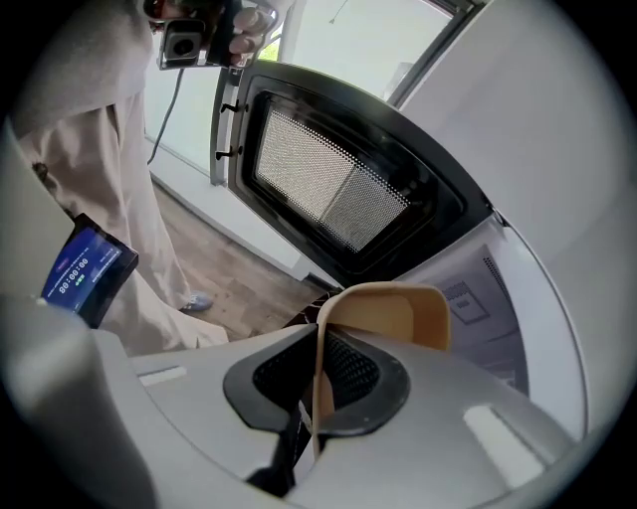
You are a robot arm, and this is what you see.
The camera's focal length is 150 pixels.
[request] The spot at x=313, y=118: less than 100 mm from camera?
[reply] No.
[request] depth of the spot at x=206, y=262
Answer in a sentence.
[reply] The camera's distance to the spot at x=206, y=262 comes out to 774 mm.
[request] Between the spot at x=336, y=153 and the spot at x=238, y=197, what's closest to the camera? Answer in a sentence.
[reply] From the camera's viewpoint, the closer of the spot at x=336, y=153 and the spot at x=238, y=197 is the spot at x=336, y=153.
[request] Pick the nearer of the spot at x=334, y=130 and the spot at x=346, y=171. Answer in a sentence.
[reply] Between the spot at x=334, y=130 and the spot at x=346, y=171, the one closer to the camera is the spot at x=334, y=130.
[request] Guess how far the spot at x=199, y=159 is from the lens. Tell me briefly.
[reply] The scene depth at the spot at x=199, y=159 is 939 mm.
